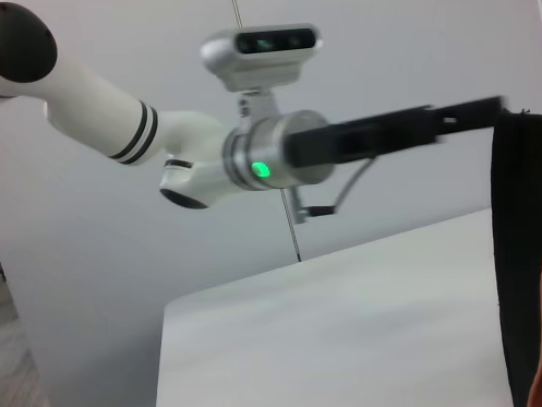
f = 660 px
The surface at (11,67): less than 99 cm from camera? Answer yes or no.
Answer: Yes
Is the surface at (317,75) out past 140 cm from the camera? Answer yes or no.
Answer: No
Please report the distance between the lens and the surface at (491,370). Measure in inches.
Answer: 19.6 in
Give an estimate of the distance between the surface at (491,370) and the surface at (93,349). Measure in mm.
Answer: 605 mm
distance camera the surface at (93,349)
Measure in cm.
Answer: 93.3 cm
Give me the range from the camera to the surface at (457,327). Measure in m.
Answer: 0.583 m
